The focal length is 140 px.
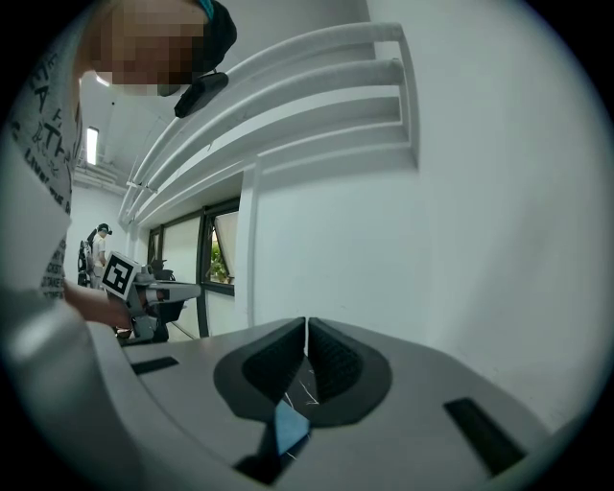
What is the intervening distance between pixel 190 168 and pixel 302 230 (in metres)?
1.36

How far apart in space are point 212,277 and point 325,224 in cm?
148.2

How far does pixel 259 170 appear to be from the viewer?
0.92 m

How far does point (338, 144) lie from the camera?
75.2 centimetres

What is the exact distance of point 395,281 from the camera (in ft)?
1.88

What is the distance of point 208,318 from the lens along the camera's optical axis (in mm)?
1389

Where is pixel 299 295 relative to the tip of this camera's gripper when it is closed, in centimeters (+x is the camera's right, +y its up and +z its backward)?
(-3.4, -21.3, -61.7)

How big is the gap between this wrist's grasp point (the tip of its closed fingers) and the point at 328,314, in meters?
0.63

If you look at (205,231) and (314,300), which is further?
(205,231)

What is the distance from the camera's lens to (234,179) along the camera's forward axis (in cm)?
103.7

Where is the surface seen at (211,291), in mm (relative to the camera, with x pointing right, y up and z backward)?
(-1034, -501, -1349)

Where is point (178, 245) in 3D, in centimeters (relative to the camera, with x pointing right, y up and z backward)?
(-197.7, -0.7, -178.8)

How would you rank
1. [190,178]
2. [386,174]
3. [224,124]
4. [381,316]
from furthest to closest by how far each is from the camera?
[190,178]
[224,124]
[386,174]
[381,316]

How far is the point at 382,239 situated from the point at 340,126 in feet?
2.50

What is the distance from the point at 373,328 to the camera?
0.58 m

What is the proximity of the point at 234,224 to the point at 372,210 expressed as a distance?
1395 millimetres

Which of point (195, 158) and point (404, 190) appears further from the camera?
point (195, 158)

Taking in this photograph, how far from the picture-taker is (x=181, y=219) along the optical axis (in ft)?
5.89

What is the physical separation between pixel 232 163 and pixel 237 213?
0.55m

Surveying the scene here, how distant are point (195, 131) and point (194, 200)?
0.80 meters

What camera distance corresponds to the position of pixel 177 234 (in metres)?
1.86

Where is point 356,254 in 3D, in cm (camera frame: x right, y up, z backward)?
(22.6, -4.7, -65.1)

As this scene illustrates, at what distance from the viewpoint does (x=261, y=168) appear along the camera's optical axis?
3.067ft

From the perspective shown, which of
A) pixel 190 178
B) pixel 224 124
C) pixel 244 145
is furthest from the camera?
pixel 190 178

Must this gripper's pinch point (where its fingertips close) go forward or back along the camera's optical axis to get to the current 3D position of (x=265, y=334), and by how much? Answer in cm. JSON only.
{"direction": "back", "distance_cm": 3.0}

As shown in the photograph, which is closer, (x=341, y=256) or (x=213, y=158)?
(x=341, y=256)

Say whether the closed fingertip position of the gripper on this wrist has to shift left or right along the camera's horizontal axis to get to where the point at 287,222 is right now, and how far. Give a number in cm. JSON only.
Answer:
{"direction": "left", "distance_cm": 10.8}
